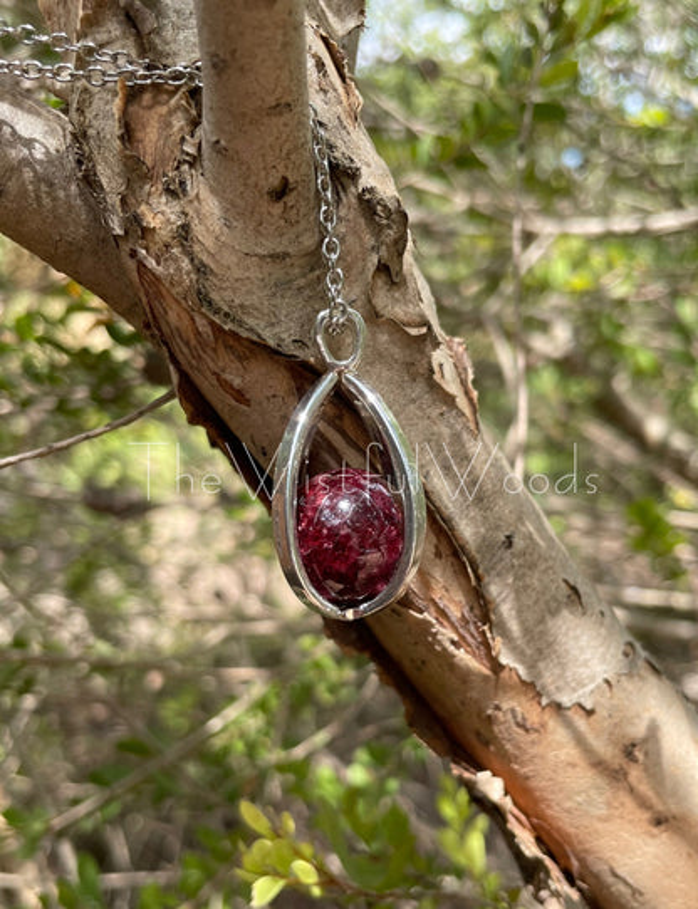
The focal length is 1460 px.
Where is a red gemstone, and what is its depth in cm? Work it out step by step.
Location: (349, 535)
Opposite edges: (344, 468), (353, 604)
Span in the image = √((353 − 344)² + (604 − 468)²) = 136 px
Real span ≈ 1.5 cm
Distance from the camera = focal length × real span / span in the image = 1460 × 1.5 / 136 = 16.1 cm
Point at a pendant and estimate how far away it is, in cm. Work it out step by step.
Location: (346, 503)
Opposite edges: (349, 309), (353, 618)
Span in the image = √((353 − 349)² + (618 − 309)²) = 309 px
Real span ≈ 3.4 cm
Distance from the camera = focal length × real span / span in the image = 1460 × 3.4 / 309 = 16.1 cm
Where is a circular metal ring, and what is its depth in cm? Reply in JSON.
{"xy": [358, 339], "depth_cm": 15.7}
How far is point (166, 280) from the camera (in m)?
0.15
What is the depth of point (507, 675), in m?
0.17
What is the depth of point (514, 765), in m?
0.17
